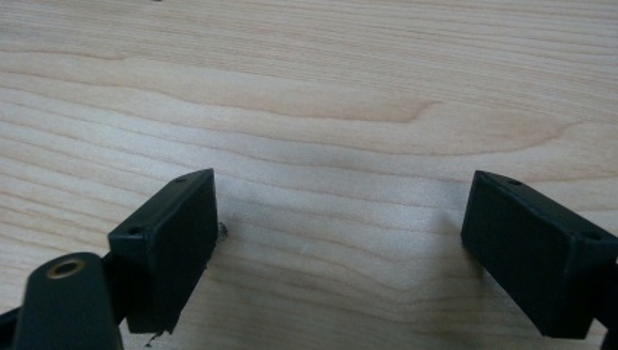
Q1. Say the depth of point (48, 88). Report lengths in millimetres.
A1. 132

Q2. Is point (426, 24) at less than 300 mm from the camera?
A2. yes

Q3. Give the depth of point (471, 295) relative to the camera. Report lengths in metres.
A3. 0.09

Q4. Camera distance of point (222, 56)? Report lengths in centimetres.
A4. 14

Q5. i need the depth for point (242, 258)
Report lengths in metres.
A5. 0.10

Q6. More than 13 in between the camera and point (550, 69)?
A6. no

